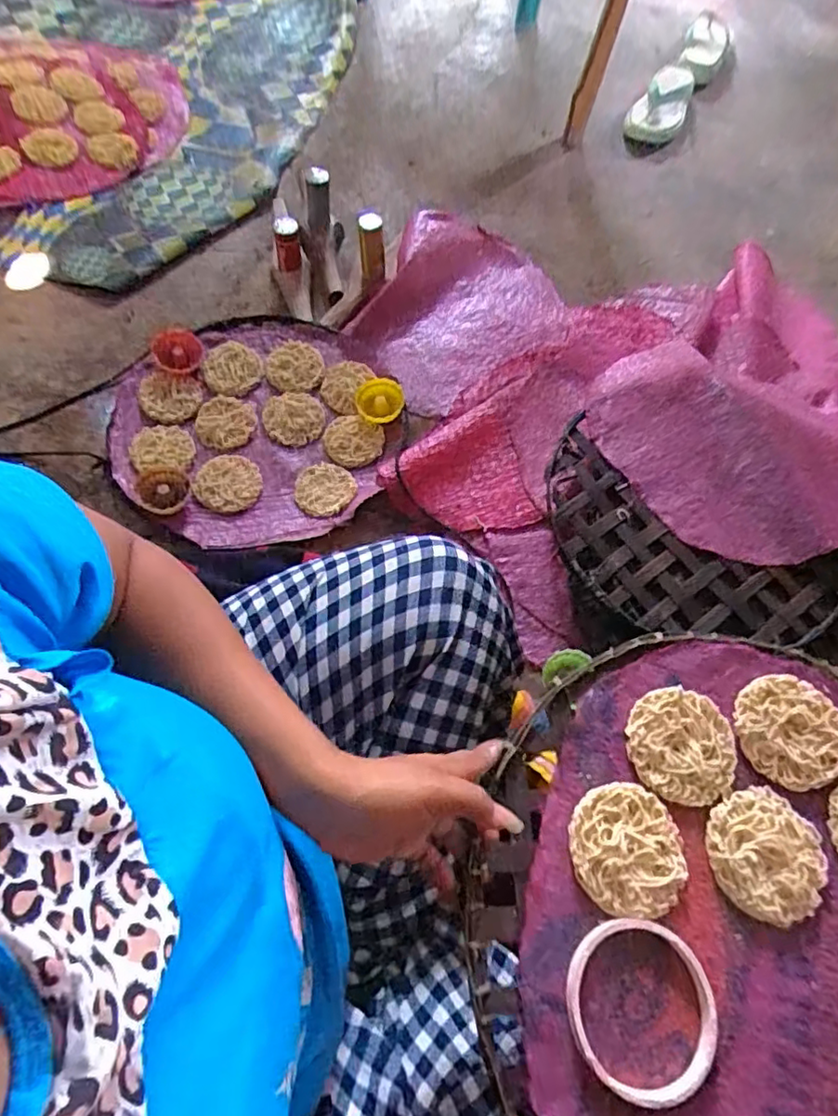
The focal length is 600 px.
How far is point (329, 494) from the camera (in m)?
0.74
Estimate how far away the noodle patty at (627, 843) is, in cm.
39.0
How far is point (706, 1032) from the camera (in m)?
0.35
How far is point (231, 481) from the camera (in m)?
0.73
